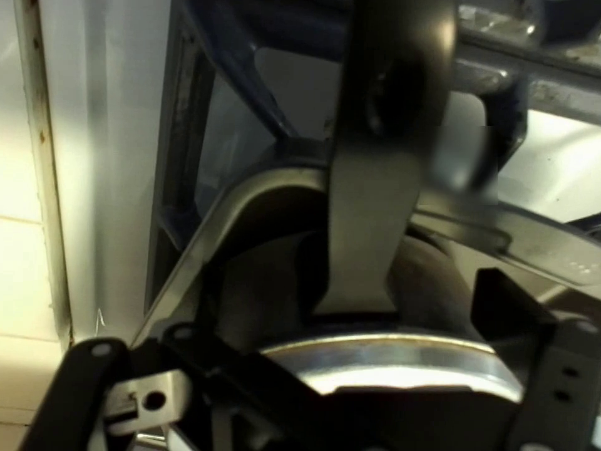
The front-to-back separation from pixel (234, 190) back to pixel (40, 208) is 8.9 centimeters.
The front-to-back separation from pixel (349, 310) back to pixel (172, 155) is 6.3 centimeters.
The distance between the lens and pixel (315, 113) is 22.1 centimeters.
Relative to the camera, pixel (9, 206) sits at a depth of 21.0 centimeters.
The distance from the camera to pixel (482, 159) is 19.3 centimeters.
